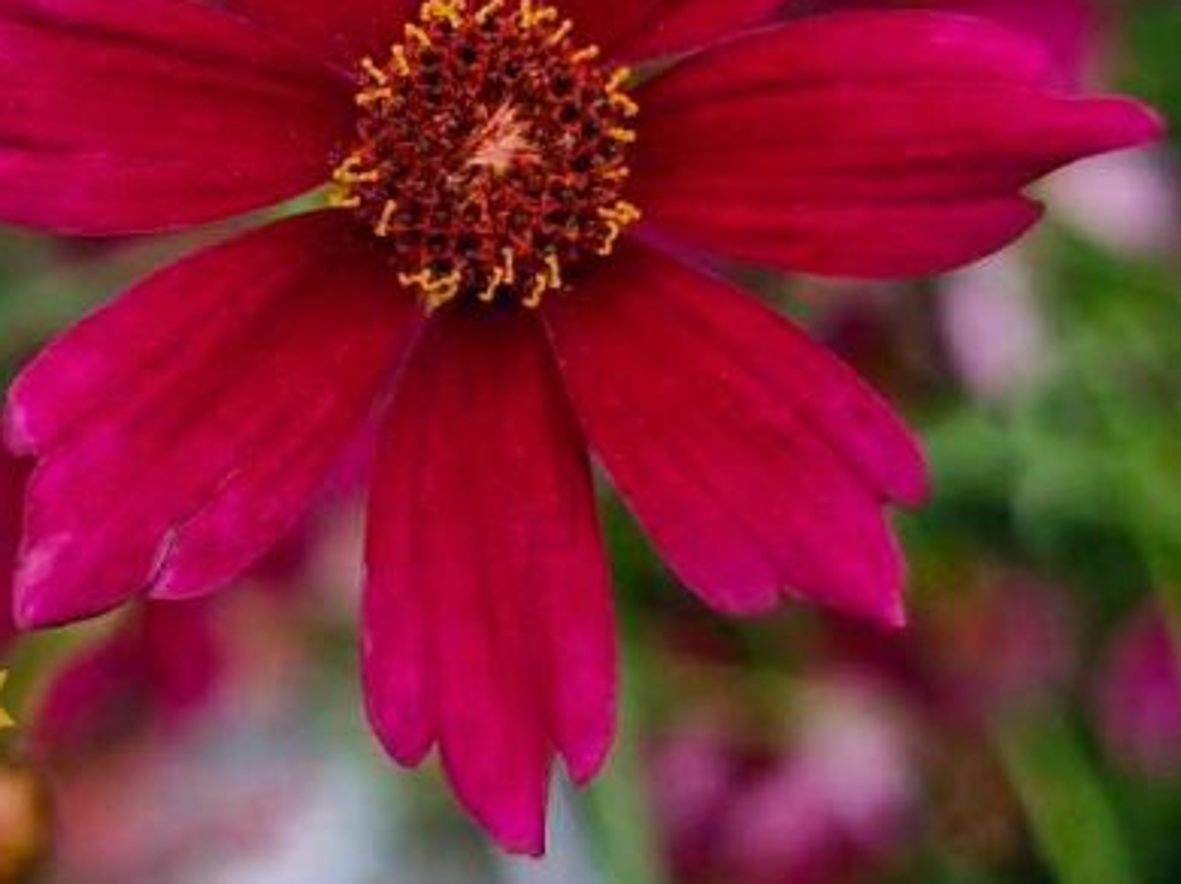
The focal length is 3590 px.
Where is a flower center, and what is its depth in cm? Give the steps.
Position in the image: (489, 152)
Opposite edges: (476, 298), (504, 1)
Apparent span = √((504 - 476)² + (298 - 1)²) = 298 px
Real span ≈ 1.1 cm
Distance = focal length · real span / apparent span = 3590 · 1.1 / 298 = 13.3 cm
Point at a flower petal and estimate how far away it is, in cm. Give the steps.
Position in the image: (486, 573)
Opposite edges: (467, 313), (504, 846)
Apparent span = √((504 - 467)² + (846 - 313)²) = 534 px
Real span ≈ 1.9 cm
Distance = focal length · real span / apparent span = 3590 · 1.9 / 534 = 12.8 cm
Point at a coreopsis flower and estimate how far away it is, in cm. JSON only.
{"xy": [476, 171], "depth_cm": 13.9}
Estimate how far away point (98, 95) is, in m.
0.128
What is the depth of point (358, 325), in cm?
13.5
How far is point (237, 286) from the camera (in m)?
0.131
